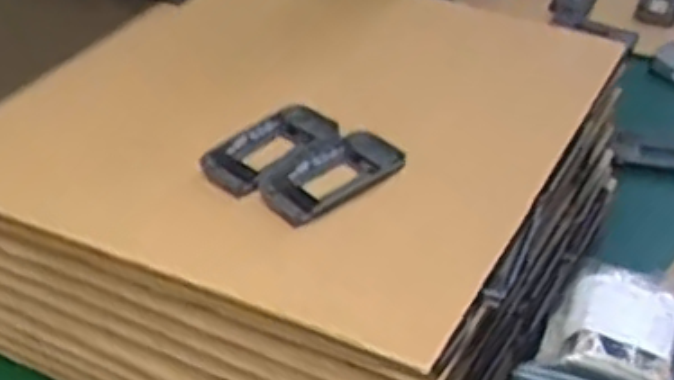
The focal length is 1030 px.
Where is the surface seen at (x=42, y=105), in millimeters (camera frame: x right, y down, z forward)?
(-173, -50, 618)

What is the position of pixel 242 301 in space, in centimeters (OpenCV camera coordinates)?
(-4.3, 5.1, 47.8)

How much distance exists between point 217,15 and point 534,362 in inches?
12.11

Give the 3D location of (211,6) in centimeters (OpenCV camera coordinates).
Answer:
(-8.3, -12.3, 69.0)

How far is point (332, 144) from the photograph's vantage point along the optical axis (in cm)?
54.9

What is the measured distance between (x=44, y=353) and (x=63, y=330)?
0.034 metres

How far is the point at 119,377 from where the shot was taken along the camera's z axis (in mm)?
559

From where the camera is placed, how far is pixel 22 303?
22.44 inches

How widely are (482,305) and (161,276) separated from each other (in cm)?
15.2

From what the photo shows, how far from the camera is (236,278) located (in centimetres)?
48.4

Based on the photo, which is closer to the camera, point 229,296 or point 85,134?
point 229,296

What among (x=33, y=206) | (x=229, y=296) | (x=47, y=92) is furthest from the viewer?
(x=47, y=92)

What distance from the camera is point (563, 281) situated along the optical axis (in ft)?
2.026

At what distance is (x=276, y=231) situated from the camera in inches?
20.08

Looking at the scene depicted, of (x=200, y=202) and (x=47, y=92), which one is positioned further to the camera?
(x=47, y=92)

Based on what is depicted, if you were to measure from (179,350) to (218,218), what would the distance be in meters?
0.068

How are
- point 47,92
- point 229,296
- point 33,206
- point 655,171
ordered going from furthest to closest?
point 655,171, point 47,92, point 33,206, point 229,296

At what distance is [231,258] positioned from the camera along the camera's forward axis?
1.630ft

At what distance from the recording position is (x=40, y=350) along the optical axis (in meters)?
0.586

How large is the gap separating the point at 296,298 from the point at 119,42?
10.59 inches

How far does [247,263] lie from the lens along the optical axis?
1.618 ft

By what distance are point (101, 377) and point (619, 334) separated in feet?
0.937

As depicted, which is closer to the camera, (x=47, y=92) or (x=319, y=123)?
(x=319, y=123)
